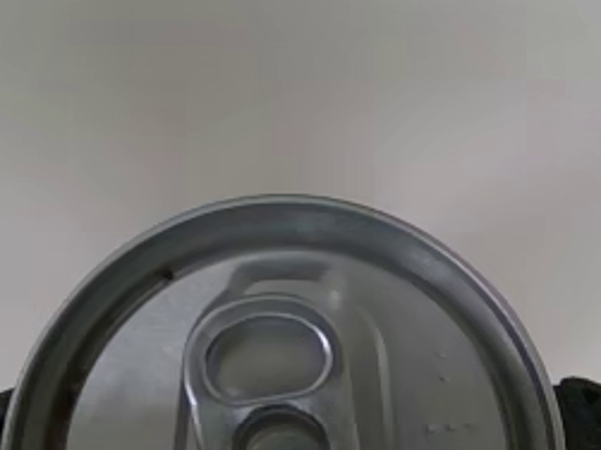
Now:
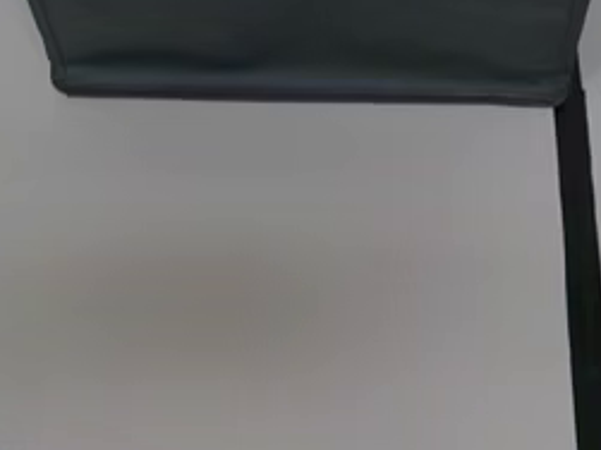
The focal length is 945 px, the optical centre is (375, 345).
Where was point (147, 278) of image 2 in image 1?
[87, 129]
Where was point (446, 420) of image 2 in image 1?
[558, 350]
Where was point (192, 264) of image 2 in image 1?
[157, 102]
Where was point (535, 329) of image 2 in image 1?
out of view
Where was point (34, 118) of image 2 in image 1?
out of view
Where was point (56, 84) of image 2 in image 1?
out of view
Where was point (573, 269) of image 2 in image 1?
out of view
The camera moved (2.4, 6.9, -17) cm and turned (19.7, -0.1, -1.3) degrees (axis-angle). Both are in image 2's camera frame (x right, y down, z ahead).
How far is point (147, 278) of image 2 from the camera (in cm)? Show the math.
In image 1: (87, 129)
Lens distortion: small
With the camera's turn undone = (87, 129) rotated by (-19.7, 0.1, 1.3) degrees = (96, 452)
Shift in y = 452 - 278 = 174 px
Pixels from centre = 452 - 345 = 107 px
Depth = (focal length * move down - pixels from centre * move ahead) / shift = (945 * 6.9 - 107 * (-17)) / 174 = (6520.5 - (-1819)) / 174 = 8339.5 / 174 = 47.9 cm
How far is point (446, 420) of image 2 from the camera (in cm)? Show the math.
In image 1: (558, 350)
Lens distortion: small
With the camera's turn undone = (558, 350) rotated by (-19.7, 0.1, 1.3) degrees = (568, 694)
Shift in y = 694 - 420 = 274 px
Pixels from centre = 694 - 345 = 349 px
Depth = (focal length * move down - pixels from centre * move ahead) / shift = (945 * 6.9 - 349 * (-17)) / 274 = (6520.5 - (-5933)) / 274 = 12453.5 / 274 = 45.5 cm
